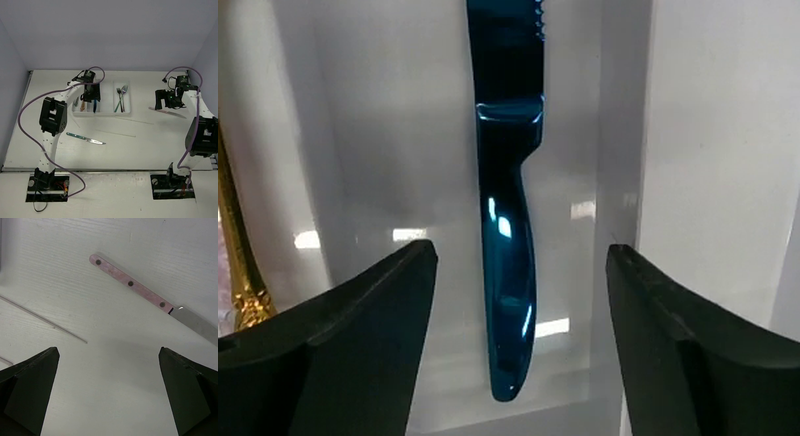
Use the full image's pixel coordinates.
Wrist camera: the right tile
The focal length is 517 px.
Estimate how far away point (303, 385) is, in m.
0.068
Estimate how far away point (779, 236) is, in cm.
19.6
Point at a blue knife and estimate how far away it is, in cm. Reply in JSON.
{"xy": [509, 199], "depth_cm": 15.4}
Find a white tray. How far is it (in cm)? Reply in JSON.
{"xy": [620, 67], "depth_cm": 15.0}
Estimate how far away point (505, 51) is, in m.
0.136
